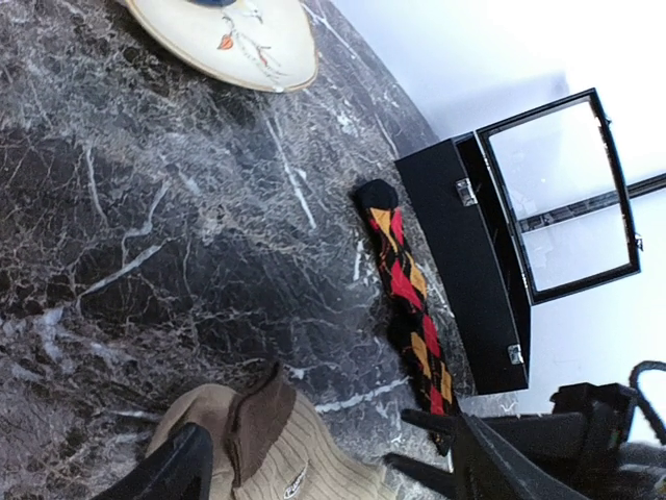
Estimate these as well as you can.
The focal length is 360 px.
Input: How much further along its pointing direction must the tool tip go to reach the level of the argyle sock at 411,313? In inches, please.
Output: Looks like 7.2 inches.
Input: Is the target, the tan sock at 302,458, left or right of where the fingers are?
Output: Going by the photo, left.
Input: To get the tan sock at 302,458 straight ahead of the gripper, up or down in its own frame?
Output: In the gripper's own frame, pointing straight at the tan sock at 302,458 requires the gripper to move down.
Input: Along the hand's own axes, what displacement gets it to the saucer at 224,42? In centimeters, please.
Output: The fingertips will meet the saucer at 224,42 after a gripper-frame move of 7.1 centimeters to the left, 13.2 centimeters up and 18.3 centimeters forward.
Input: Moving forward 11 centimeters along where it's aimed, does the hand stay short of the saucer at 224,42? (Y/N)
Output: Y
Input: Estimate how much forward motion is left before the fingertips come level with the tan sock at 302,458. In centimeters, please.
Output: Roughly 4.5 centimeters ahead of the tips.
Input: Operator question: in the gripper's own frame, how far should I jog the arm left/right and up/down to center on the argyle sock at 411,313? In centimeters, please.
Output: In the gripper's frame, pointing the fingers straight at the argyle sock at 411,313 calls for a shift of 7.0 centimeters to the right and 7.9 centimeters down.
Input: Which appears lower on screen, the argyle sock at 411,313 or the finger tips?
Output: In the photo, the finger tips appear lower than the argyle sock at 411,313.
